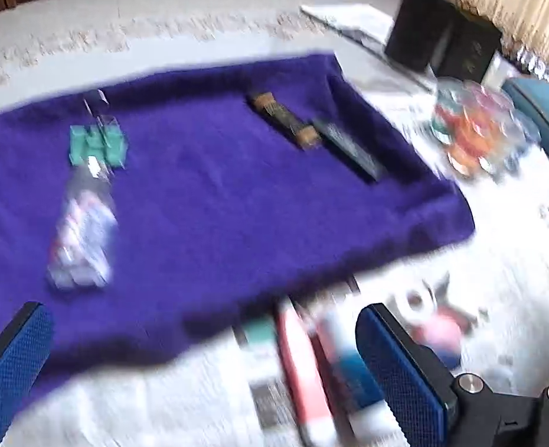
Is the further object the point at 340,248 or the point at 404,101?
the point at 404,101

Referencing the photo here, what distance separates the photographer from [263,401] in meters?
0.18

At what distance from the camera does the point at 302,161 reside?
0.954 ft

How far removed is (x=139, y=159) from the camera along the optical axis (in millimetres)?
259

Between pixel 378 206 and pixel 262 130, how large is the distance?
116mm

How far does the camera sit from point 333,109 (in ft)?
1.09

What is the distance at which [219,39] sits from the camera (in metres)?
0.41

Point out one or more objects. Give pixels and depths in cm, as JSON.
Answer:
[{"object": "red-and-white tube", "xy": [301, 382], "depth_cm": 18.3}, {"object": "tape roll", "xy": [417, 299], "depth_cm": 20.5}, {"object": "gold-ended dark box", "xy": [284, 120], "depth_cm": 30.5}, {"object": "purple cloth", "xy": [211, 198], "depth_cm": 25.0}, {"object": "long black case", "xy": [346, 149], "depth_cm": 29.6}]

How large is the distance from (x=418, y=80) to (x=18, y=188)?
1.565 ft

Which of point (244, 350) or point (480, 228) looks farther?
point (480, 228)

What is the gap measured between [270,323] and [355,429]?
8.1 centimetres

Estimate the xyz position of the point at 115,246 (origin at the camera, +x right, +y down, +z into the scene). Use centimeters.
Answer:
(-9.8, 1.5, 21.1)

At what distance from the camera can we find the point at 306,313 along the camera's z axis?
0.22 m

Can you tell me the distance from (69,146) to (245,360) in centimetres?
20.9

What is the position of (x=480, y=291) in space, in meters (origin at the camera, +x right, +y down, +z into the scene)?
(0.168, 0.055, 0.255)

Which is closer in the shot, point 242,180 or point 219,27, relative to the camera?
point 242,180

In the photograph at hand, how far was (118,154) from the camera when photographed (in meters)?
0.25

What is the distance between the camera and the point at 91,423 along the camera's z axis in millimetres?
152
